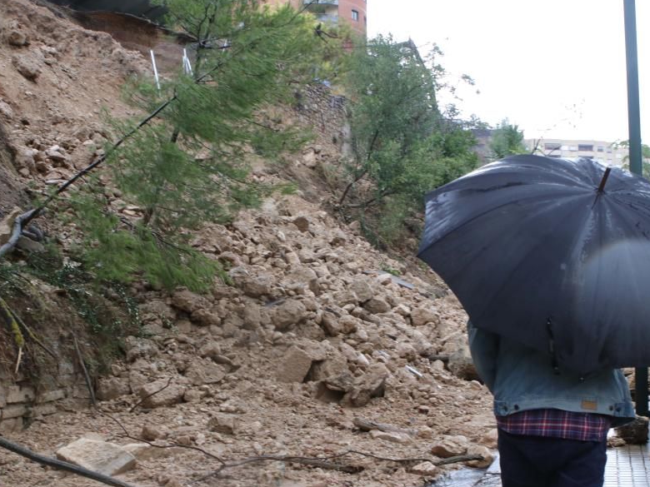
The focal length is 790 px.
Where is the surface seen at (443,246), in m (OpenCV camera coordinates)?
(0.38, 0.01, 2.57)

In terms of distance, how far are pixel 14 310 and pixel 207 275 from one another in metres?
2.46

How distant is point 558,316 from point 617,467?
3.96 m

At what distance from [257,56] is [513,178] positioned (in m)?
6.37

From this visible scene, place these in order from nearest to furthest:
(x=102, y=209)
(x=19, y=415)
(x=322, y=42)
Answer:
1. (x=19, y=415)
2. (x=102, y=209)
3. (x=322, y=42)

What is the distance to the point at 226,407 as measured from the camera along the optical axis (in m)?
8.02

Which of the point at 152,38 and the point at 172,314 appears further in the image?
the point at 152,38

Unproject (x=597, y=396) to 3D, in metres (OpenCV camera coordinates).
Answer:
(0.84, 0.47, 2.46)

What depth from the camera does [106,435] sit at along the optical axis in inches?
274

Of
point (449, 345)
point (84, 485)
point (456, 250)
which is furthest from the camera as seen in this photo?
point (449, 345)

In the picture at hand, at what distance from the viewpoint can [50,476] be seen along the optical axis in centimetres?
600

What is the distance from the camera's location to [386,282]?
14.1m

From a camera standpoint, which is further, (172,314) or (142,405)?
(172,314)

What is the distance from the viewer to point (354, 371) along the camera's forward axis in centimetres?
947

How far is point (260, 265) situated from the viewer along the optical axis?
11.4 metres

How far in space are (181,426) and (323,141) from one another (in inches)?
636

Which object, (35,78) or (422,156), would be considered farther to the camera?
(422,156)

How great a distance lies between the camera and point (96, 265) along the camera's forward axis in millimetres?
8498

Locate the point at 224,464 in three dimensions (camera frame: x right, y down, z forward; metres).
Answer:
(-0.81, 1.79, 6.38)

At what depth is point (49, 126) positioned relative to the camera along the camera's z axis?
13091 mm

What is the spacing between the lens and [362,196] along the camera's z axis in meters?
21.0

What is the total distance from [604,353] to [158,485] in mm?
4403

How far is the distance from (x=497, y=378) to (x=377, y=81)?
19.6 m
